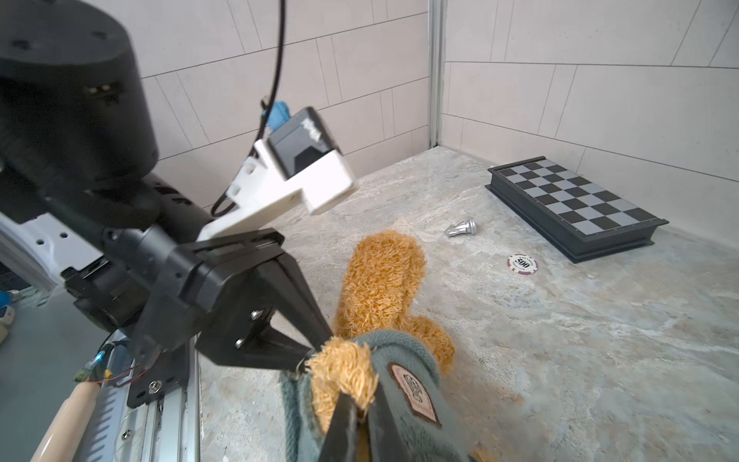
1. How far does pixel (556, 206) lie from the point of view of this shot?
0.430 m
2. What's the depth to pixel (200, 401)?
0.330 m
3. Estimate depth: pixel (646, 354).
0.286 m
